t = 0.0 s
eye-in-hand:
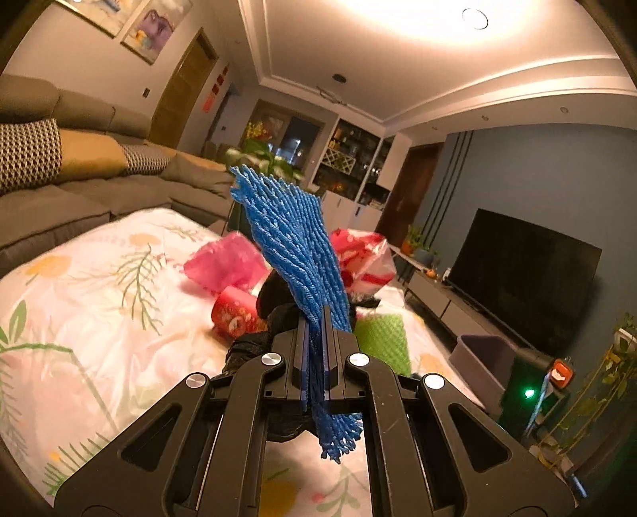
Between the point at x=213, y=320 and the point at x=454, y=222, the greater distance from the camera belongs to the point at x=454, y=222.
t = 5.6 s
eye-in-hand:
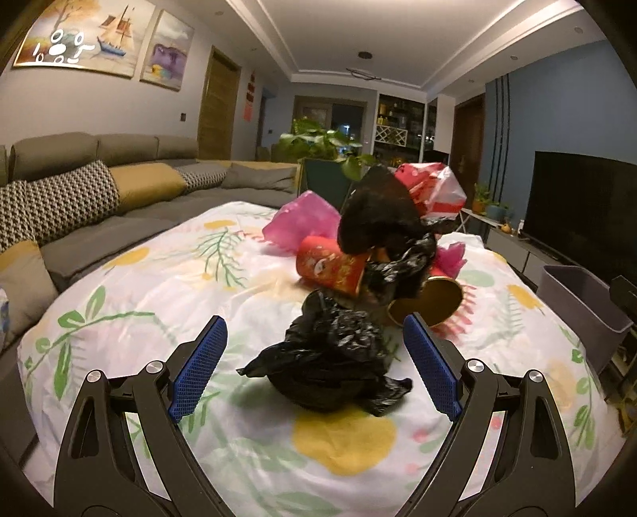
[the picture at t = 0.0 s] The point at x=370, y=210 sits 15ft from the camera.
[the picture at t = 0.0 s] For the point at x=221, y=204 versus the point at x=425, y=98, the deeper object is the point at x=425, y=98.
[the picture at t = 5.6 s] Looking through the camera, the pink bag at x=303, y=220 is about 1ft away.
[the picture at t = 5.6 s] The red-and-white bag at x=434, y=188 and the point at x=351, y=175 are 1ft apart.
